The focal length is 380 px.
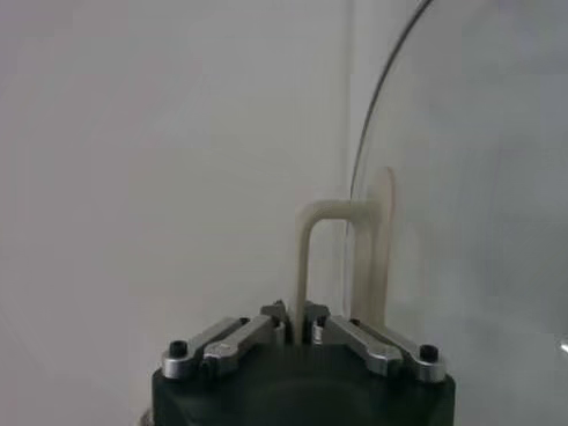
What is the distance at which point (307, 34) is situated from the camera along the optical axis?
54.4cm

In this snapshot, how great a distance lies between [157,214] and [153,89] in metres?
0.176

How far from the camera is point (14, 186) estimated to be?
0.529 metres

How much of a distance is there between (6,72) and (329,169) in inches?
18.43

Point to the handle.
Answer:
(304, 249)

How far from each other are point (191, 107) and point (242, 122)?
0.075m

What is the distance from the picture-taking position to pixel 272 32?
539mm

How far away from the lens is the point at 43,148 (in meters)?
0.527

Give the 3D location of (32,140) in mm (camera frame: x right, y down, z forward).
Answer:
(-352, -101, 525)

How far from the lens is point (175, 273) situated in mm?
559

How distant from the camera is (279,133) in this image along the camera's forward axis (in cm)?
55.4

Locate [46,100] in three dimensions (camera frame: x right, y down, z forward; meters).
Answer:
(-0.329, -0.156, 0.522)

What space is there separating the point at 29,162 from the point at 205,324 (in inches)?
13.43

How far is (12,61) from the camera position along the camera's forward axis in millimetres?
514

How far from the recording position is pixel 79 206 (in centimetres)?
53.9
